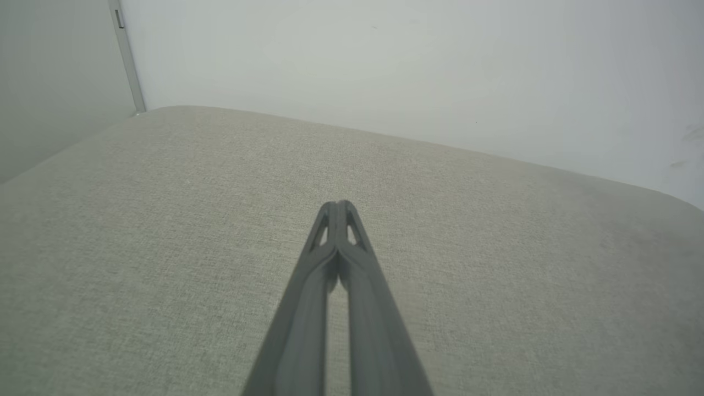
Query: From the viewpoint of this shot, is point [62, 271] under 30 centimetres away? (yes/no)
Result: yes
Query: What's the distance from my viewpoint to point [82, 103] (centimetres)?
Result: Roughly 52.8 centimetres from the viewpoint.
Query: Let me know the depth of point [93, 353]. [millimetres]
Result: I'd say 156 millimetres.
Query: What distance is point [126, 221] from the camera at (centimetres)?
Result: Estimated at 23.3 centimetres.
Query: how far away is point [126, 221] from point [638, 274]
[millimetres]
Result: It comes to 513 millimetres.
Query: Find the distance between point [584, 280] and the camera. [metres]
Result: Approximately 0.257 metres.
